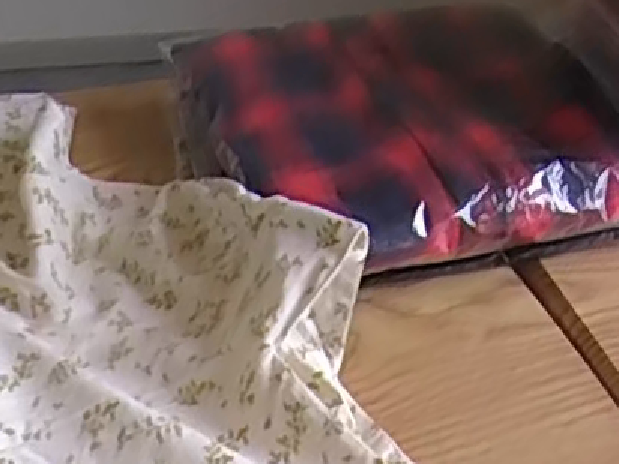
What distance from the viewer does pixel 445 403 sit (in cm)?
49.2

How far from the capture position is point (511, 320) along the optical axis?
538 mm

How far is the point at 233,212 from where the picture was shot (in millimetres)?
517

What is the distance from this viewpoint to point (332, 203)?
0.508 metres

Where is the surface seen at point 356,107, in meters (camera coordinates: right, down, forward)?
(0.031, -0.082, 0.598)

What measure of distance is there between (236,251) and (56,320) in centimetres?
10.5

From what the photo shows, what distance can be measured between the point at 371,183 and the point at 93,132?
0.878 feet

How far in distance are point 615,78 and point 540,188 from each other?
139mm

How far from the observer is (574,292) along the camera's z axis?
565 mm

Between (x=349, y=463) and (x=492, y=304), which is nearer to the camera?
(x=349, y=463)

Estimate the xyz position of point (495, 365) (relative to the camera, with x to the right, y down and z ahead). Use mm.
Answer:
(106, 77, 514)

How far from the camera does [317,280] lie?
472 millimetres

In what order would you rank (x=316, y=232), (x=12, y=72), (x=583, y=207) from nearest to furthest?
(x=316, y=232) → (x=583, y=207) → (x=12, y=72)

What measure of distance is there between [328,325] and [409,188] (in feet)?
0.311

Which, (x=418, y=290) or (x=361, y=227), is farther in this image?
(x=418, y=290)

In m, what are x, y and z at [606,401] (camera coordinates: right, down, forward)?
(0.167, 0.096, 0.501)

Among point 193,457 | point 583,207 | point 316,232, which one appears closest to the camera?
point 193,457

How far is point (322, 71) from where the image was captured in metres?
0.620

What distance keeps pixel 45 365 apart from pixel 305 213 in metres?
0.155

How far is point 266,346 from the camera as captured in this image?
1.503 feet

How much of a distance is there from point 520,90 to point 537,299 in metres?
0.165

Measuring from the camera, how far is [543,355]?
522 mm
